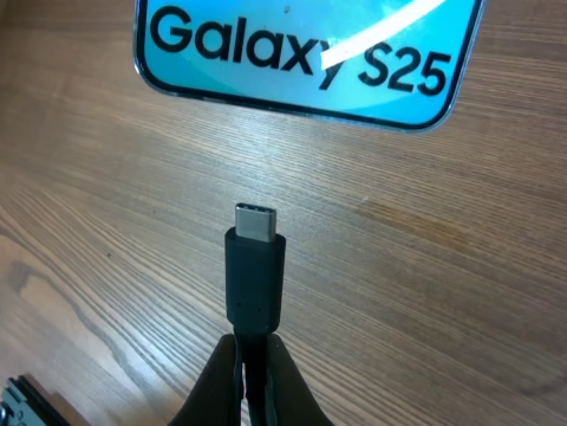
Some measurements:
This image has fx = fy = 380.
What's the distance from my viewpoint to pixel (168,224)? Answer in a sentence. -> It's about 42.1 centimetres away.
I'd like the distance from the camera to pixel (241,68). Tell me briefly. -> 7.4 centimetres.
i need the depth for pixel (397,299)
Tell me briefly. -> Estimated at 31.6 centimetres.
Quick one: how much further out is pixel (30,286) than pixel (258,76)? Answer in a sentence. -> I'd say 42.6 centimetres.
How far does pixel (176,172) lie from the point of view of this shot? Tell me briefly. -> Around 42.9 centimetres.
what depth is pixel (100,168) at
Tell me briefly. -> Estimated at 48.0 centimetres.
